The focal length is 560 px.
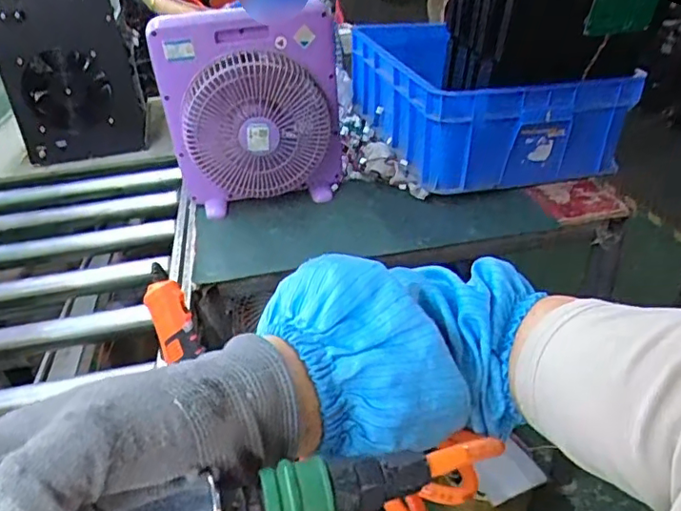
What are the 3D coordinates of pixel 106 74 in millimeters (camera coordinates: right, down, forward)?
(-570, -439, 1360)

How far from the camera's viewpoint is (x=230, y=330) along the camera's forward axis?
97.3cm

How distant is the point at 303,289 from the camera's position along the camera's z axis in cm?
27.8

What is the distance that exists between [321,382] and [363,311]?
4.0 centimetres

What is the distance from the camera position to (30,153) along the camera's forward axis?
1387 millimetres

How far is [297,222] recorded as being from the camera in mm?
1017

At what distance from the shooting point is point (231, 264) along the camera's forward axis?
925 mm

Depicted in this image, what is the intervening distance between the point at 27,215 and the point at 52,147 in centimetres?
22.2

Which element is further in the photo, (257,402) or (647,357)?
(647,357)

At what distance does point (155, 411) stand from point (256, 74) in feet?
2.662

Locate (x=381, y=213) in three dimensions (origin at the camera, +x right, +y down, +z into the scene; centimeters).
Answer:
(7.5, -7.7, 102.2)

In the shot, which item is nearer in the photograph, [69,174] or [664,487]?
[664,487]

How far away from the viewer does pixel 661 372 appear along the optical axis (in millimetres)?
237

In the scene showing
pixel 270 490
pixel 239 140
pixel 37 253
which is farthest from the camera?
pixel 37 253

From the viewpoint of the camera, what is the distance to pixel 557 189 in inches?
41.97

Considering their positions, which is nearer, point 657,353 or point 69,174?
point 657,353

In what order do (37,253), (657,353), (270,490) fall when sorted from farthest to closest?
(37,253) > (657,353) > (270,490)

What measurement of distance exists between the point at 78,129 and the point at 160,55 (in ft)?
1.926

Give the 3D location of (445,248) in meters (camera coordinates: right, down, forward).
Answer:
(0.176, -0.012, 0.939)

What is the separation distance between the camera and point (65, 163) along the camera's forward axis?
1395 mm

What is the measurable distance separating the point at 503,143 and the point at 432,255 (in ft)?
0.816

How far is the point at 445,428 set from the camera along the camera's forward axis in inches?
10.86

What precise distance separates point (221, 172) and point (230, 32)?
0.235 meters
